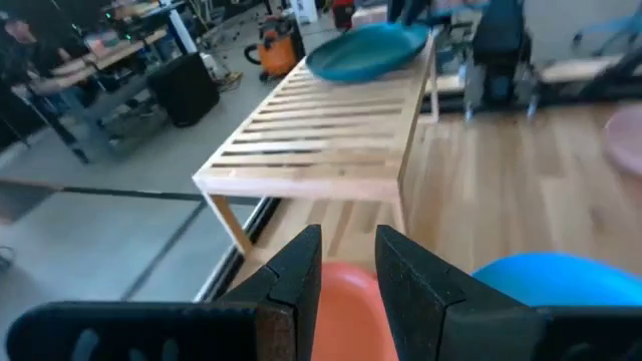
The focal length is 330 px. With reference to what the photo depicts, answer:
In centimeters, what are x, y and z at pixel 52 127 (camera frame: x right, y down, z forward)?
(-271.8, -55.9, 322.7)

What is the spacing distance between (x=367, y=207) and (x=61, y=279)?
231.6cm

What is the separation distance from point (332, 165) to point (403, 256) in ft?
0.86

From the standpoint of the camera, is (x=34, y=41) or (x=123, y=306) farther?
(x=34, y=41)

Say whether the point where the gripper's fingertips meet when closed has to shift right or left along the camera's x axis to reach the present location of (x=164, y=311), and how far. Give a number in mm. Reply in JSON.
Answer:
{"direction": "left", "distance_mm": 27}

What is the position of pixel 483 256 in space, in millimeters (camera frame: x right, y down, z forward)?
(199, 90, 401)

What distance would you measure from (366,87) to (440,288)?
43.9 centimetres

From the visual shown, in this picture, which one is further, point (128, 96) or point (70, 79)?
point (128, 96)

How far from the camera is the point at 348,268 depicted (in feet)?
1.32

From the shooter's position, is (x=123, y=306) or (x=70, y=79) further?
(x=70, y=79)

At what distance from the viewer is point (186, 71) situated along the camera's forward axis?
10.859 feet

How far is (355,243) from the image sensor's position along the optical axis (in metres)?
0.47

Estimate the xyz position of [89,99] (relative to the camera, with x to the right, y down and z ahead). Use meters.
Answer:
(-2.215, -0.795, 3.052)

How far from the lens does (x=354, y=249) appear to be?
46.4 centimetres

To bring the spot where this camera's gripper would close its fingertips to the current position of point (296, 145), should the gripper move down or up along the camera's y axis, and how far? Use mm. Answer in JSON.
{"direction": "up", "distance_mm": 64}

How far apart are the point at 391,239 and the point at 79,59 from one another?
3885 millimetres

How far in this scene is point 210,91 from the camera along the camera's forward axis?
3602 millimetres

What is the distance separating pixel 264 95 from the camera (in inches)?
140.93

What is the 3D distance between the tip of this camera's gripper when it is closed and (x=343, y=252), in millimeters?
365

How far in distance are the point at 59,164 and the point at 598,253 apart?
457.6cm

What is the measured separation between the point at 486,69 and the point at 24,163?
5077 millimetres

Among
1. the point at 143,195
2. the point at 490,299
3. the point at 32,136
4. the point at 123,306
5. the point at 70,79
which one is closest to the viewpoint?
the point at 123,306

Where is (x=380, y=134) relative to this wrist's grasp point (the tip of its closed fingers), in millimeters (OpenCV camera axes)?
(54, -73, 252)

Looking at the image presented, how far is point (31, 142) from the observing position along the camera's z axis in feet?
14.08

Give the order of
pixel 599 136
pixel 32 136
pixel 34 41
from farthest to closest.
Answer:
pixel 32 136 → pixel 34 41 → pixel 599 136

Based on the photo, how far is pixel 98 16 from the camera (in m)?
3.30

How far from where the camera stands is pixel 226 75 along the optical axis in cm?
414.4
